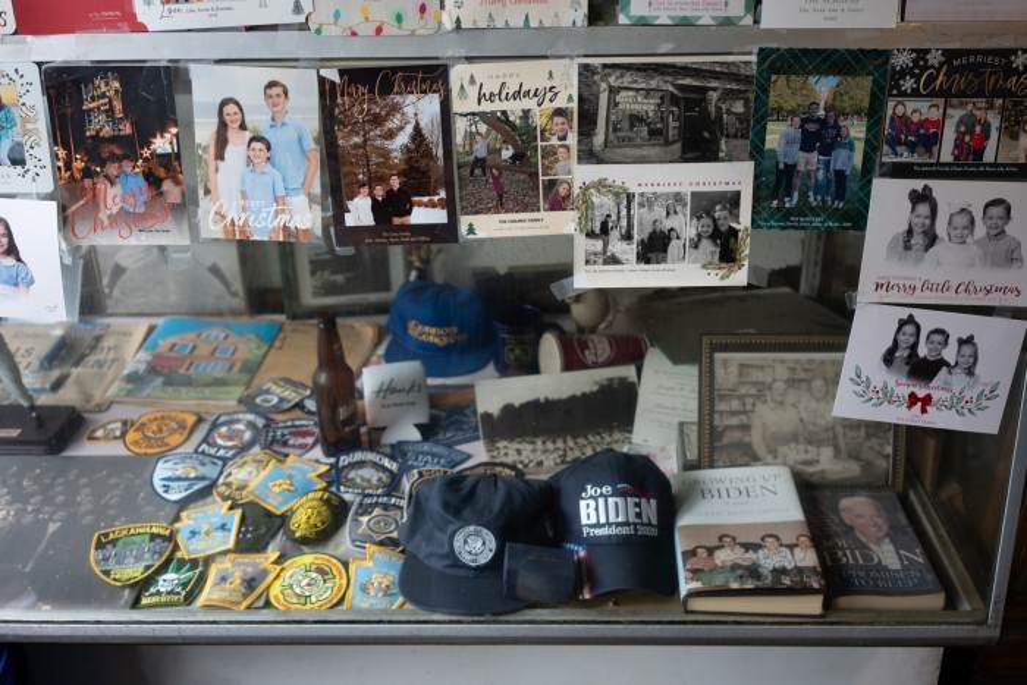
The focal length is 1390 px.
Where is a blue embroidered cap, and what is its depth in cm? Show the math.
Location: (439, 329)
Edges: (392, 307), (490, 352)
Size in the image = sqrt((490 - 392)**2 + (352 - 307)**2) = 108 px
Actual size ~ 16.1 cm
Depth = focal length * actual size / size in the image = 1390 * 16.1 / 108 = 207.2 cm
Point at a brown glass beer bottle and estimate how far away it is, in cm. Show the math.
Location: (333, 390)
Edges: (326, 314), (341, 451)
Size in the image = sqrt((341 - 326)**2 + (451 - 314)**2) = 138 px
Actual size ~ 19.4 cm
Depth = focal length * actual size / size in the image = 1390 * 19.4 / 138 = 195.4 cm
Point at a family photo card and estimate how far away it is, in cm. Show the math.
Location: (389, 154)
Edges: (379, 66), (399, 244)
Size in the image = sqrt((399 - 379)**2 + (244 - 66)**2) = 179 px
Actual size ~ 20.4 cm
Depth = focal length * actual size / size in the image = 1390 * 20.4 / 179 = 158.4 cm
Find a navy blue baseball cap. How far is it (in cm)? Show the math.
Location: (470, 540)
Edges: (411, 603), (528, 478)
Size in the image = sqrt((528 - 411)**2 + (603 - 478)**2) = 171 px
Actual size ~ 21.3 cm
Depth = focal length * actual size / size in the image = 1390 * 21.3 / 171 = 173.1 cm
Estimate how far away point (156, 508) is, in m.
1.87
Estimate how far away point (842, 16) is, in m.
1.49
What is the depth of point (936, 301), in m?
1.62
